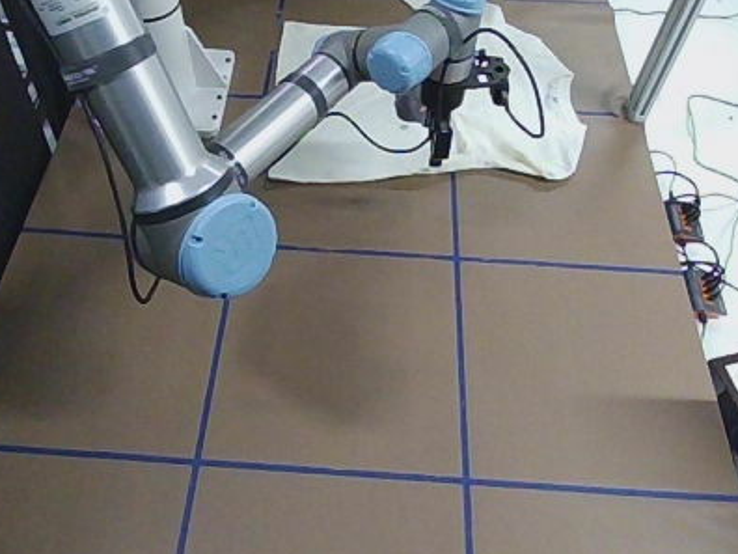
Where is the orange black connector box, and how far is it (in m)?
(683, 215), 1.383 m
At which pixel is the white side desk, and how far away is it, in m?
(720, 107), 1.621 m
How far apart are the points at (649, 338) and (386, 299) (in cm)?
44.2
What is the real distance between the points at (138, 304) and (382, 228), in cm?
45.9
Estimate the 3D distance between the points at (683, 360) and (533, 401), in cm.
26.5
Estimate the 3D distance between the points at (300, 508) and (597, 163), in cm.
88.8
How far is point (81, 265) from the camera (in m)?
1.23
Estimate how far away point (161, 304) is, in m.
1.18
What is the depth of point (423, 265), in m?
1.23
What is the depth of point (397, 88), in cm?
91.4
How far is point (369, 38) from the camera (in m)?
0.95
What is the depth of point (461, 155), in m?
1.35
